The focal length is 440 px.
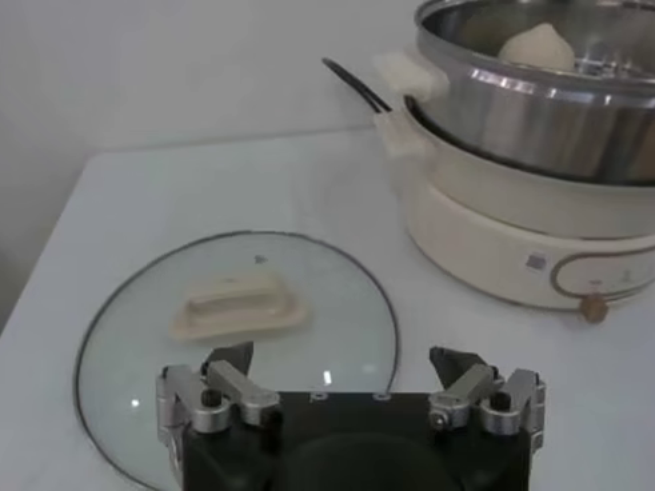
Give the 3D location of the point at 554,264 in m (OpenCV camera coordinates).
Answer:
(0.190, 0.016, 0.372)

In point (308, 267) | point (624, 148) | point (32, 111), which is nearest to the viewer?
point (624, 148)

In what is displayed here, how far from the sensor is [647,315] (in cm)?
41.4

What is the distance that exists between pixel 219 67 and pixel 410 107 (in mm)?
310

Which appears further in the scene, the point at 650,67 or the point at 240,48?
the point at 240,48

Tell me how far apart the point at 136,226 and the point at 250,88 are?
255 mm

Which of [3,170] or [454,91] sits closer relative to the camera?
[454,91]

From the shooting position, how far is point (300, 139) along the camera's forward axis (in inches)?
26.32

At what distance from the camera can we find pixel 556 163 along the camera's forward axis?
1.055 feet

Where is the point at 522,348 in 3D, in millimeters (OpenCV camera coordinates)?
(169, 90, 384)

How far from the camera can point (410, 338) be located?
0.390 metres

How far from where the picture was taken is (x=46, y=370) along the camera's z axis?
1.165ft

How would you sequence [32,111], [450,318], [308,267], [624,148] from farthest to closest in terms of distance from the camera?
[32,111] → [308,267] → [450,318] → [624,148]

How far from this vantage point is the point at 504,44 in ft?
1.575

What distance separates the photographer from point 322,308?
1.340 ft

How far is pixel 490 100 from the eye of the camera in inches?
12.78

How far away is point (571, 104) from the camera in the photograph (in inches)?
11.69

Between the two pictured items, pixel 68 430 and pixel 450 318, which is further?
pixel 450 318

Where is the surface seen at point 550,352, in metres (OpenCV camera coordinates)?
(0.192, 0.093, 0.381)

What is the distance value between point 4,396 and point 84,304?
0.329 ft

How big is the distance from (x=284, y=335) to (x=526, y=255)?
0.714 feet

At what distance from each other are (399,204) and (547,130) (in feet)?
0.807

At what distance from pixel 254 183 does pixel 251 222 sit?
8.5 centimetres
